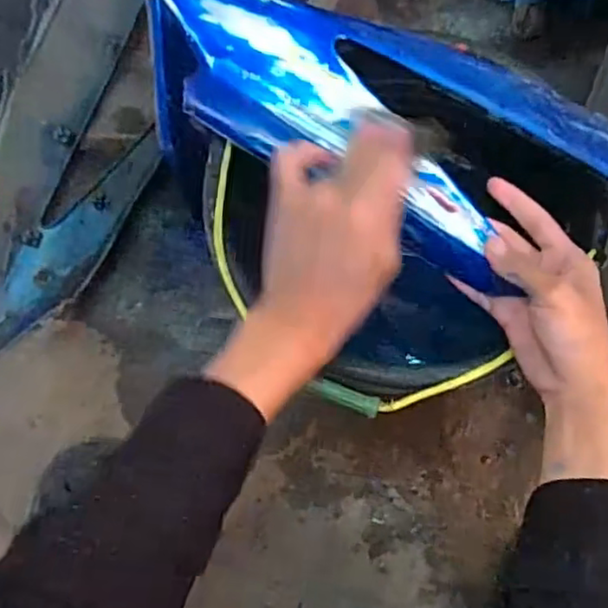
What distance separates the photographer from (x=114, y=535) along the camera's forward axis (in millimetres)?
355

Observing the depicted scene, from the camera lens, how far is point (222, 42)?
496 millimetres

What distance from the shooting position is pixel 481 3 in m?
0.86

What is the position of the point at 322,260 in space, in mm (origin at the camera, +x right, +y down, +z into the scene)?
(13, -27, 397)

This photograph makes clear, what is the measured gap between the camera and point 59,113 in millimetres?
807

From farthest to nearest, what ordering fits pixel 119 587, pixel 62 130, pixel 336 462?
pixel 62 130 > pixel 336 462 > pixel 119 587

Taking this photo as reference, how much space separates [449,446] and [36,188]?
1.890 feet

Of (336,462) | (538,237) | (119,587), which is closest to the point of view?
(119,587)

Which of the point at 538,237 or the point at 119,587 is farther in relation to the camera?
the point at 538,237

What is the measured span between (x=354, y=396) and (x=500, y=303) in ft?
0.42

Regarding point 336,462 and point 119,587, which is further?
point 336,462

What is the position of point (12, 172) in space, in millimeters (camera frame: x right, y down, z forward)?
(-337, -153, 774)

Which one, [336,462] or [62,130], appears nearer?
[336,462]

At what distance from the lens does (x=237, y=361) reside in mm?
383

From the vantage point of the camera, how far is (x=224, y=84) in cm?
49.5

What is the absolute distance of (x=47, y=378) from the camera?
0.75m

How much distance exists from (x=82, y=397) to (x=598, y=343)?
0.56 m

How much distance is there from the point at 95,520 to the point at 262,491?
0.35 metres

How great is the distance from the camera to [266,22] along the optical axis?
0.49m

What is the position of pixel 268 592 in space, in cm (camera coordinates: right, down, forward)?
(-3.4, 30.0, 66.1)

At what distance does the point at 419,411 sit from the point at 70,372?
40.2 centimetres

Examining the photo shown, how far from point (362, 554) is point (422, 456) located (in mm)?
123

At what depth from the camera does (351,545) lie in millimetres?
677
